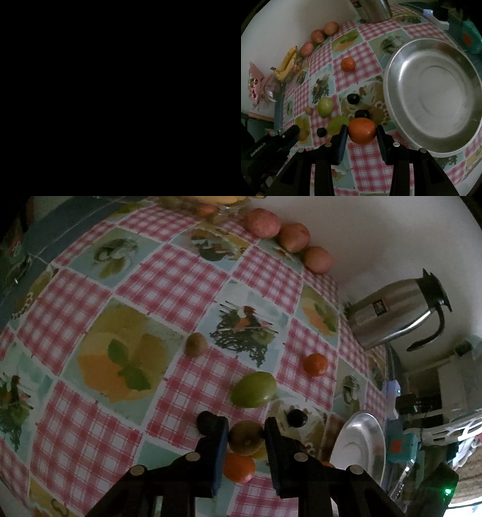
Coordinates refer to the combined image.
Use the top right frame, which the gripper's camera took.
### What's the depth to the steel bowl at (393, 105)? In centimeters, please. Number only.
13.9

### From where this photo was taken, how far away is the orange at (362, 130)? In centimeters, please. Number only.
10.8

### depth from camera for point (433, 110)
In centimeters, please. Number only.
13.1

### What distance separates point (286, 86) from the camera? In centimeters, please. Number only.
42.7

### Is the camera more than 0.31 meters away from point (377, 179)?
No

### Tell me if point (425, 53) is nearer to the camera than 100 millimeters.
No

